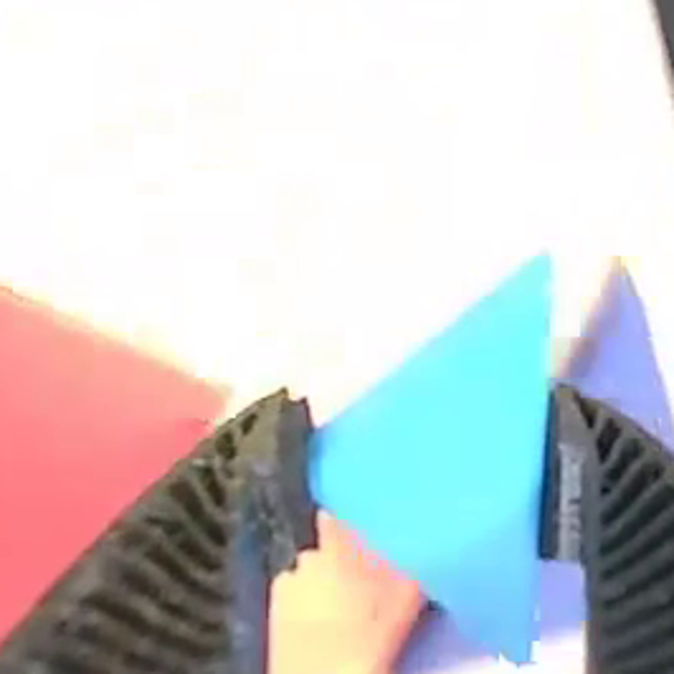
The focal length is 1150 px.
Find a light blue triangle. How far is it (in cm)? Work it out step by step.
Position in the image: (429, 462)
Endpoints: (316, 444), (544, 459)
Apparent span = √((544 - 316)² + (459 - 444)²) = 228 px
Actual span ≈ 2.5 cm
Depth = focal length · actual span / apparent span = 1150 · 2.5 / 228 = 12.6 cm
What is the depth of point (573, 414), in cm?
12.7
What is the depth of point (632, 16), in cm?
14.9
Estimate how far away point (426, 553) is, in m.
0.12
